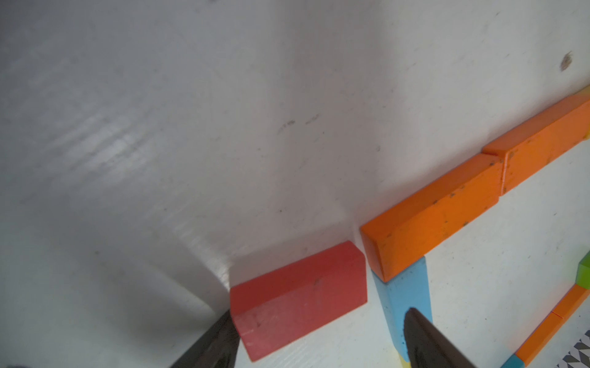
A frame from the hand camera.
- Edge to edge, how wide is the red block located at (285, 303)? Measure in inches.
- 1.2 in.
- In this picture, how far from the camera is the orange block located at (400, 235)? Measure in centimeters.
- 10.2 cm.
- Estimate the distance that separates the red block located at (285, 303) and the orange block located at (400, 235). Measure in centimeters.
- 6.2 cm.
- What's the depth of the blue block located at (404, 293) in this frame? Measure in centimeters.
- 12.0 cm.
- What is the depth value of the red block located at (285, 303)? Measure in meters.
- 0.086 m.
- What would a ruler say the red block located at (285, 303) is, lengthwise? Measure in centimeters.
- 6.0 cm.
